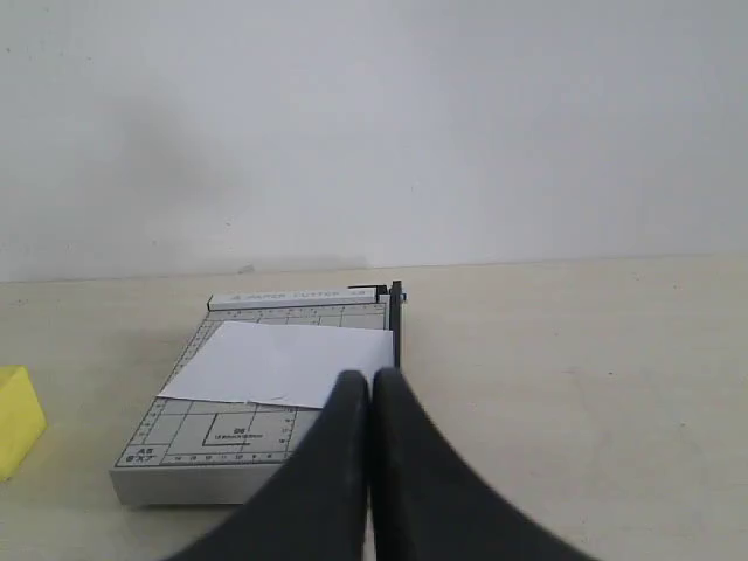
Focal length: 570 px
Relative to my fingertips, how far to the side is the yellow cube (inches)? Count right as positive.
-10.6
Should the gripper go up or down in the onboard camera view so it's aimed squarely at the yellow cube?
down
How far does the hand need to go straight ahead to be even with the yellow cube (inches)?
11.1
